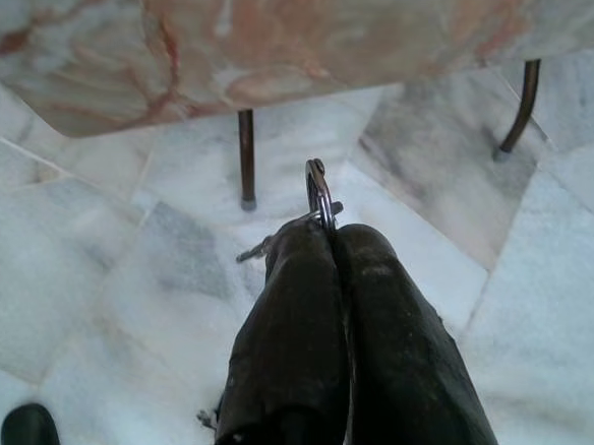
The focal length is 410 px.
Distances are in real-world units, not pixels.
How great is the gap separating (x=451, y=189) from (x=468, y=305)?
209 mm

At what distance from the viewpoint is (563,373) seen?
70.1 cm

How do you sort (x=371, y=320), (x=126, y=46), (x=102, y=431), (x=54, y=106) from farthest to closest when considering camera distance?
(x=102, y=431) → (x=54, y=106) → (x=126, y=46) → (x=371, y=320)

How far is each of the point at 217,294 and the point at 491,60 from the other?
0.519 m

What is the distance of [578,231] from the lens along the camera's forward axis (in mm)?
760

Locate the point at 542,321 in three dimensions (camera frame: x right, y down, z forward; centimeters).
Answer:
(42.8, 17.3, 71.7)

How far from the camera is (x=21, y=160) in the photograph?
2.319ft

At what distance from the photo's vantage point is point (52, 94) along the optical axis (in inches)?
14.79

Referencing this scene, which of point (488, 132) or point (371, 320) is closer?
point (371, 320)

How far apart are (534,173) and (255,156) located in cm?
52.7

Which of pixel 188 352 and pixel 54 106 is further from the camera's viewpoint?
pixel 188 352

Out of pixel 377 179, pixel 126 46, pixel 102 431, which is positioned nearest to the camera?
pixel 126 46

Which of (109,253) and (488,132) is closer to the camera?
(109,253)

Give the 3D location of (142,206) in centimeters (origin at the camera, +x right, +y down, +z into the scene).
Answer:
(-26.3, -2.6, 70.3)

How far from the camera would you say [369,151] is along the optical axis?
0.755 meters

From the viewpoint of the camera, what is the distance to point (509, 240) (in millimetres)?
744

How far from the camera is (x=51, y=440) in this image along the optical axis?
605 millimetres

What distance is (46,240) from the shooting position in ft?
2.229

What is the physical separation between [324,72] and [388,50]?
69 mm

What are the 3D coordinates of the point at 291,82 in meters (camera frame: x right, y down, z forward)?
(-0.006, -0.151, 0.443)

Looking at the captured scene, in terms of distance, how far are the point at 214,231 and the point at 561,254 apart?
24.64 inches

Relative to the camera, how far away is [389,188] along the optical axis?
743mm

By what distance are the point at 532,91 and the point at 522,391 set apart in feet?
1.619
